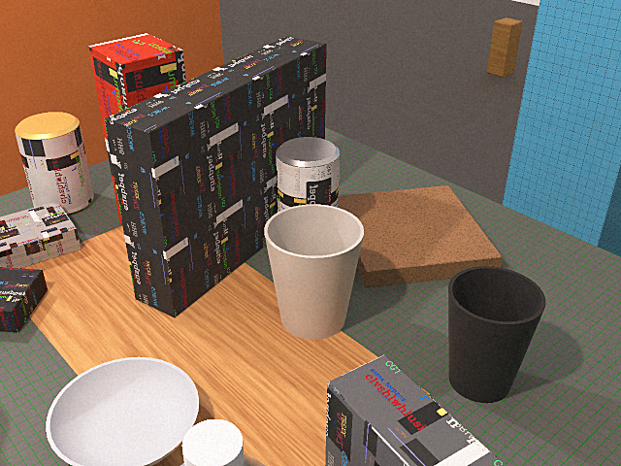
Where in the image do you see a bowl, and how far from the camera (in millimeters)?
[122, 414], 546 millimeters

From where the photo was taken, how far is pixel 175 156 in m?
0.583

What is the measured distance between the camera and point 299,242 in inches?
25.56

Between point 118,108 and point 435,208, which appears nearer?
point 118,108

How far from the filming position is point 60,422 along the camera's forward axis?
520 millimetres

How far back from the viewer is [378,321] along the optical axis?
65.4 centimetres

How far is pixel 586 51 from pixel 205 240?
1.315 metres

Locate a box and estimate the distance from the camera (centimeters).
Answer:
(416, 236), 74.2 centimeters

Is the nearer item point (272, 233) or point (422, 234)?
point (272, 233)

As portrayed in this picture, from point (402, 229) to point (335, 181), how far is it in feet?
0.350

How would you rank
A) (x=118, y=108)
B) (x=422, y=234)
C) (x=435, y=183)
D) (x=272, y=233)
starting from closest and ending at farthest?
(x=272, y=233) < (x=118, y=108) < (x=422, y=234) < (x=435, y=183)

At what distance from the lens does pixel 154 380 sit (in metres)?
0.565

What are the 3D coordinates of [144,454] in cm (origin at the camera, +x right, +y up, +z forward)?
(-12.8, -17.1, 51.2)

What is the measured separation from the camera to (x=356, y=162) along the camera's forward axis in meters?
0.938

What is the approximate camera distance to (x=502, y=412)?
560 millimetres

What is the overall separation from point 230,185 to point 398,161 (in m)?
0.343

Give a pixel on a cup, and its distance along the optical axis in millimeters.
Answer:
(488, 342), 522 millimeters

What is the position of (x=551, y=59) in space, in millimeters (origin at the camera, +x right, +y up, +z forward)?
(602, 433, 1710)

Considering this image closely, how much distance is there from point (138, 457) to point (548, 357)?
1.201 feet

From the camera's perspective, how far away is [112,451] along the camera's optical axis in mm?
514
